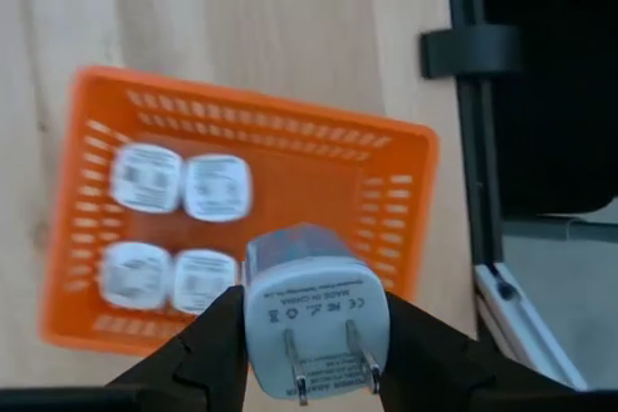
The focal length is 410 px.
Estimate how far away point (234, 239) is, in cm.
21.8
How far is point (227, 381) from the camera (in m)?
0.074
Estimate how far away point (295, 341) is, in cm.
8.1
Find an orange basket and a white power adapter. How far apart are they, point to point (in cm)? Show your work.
Orange basket: pixel (342, 163), depth ≈ 22.2 cm
White power adapter: pixel (317, 302), depth ≈ 8.0 cm
Difference in the image plane ≈ 5.9 cm
Depth difference = 22.2 − 8.0 = 14.2 cm
Straight-line distance = √(difference in the image plane² + depth difference²) = √(5.9² + 14.2²) = 15.4 cm
